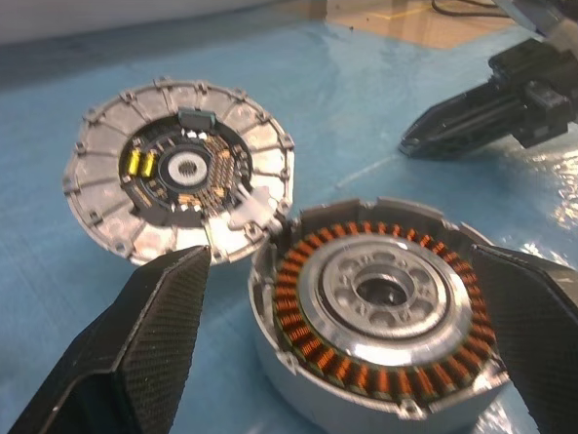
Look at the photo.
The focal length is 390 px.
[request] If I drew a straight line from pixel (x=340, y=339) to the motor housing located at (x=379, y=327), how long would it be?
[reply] Measured point to point, pixel (x=340, y=339) and the motor housing located at (x=379, y=327) are 0.014 m apart.
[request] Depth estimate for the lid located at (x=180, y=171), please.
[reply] The estimated depth of the lid located at (x=180, y=171) from the camera is 0.163 m.
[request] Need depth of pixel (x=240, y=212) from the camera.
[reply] Measured from the camera, pixel (x=240, y=212) is 0.152 m away.
